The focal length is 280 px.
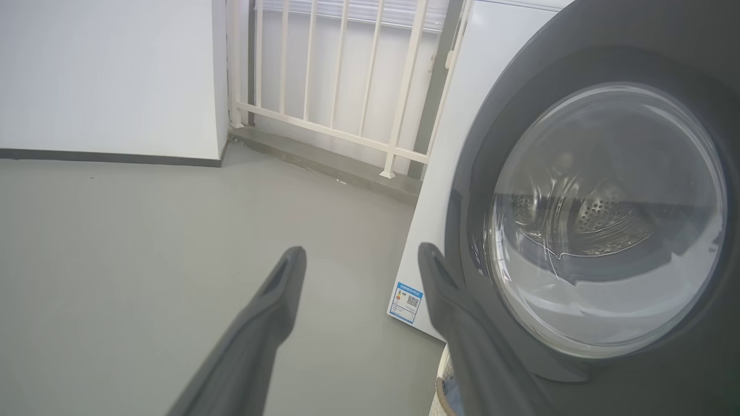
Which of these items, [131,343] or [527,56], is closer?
[527,56]

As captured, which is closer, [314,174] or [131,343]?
[131,343]

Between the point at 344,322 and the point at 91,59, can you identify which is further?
the point at 91,59

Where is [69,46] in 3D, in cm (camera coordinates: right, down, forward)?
(-126.5, -66.2, 112.2)

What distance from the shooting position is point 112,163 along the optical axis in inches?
52.94

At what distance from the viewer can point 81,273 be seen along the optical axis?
701 mm

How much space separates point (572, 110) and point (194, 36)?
143.1 centimetres

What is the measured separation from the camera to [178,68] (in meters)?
1.237

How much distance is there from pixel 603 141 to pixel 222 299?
33.98 inches

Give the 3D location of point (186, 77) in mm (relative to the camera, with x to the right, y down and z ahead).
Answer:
(-819, -563, 1258)

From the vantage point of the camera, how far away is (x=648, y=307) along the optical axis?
0.480 meters

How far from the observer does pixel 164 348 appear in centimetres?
56.6

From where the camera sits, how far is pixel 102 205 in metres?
1.000

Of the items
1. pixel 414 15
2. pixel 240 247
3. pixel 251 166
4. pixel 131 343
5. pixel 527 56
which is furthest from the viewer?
pixel 251 166

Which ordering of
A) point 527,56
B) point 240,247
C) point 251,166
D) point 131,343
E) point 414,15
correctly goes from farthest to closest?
point 251,166 > point 414,15 > point 240,247 > point 131,343 > point 527,56

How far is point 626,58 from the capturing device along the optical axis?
362 millimetres

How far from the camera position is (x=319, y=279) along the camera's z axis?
0.839 meters

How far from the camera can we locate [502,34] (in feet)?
1.428

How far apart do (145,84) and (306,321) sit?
130.1cm

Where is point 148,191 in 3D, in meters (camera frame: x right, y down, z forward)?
(-0.903, -0.045, 1.149)

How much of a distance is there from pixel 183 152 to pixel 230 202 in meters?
0.502

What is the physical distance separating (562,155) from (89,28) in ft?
5.718

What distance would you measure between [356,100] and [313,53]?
0.322 m
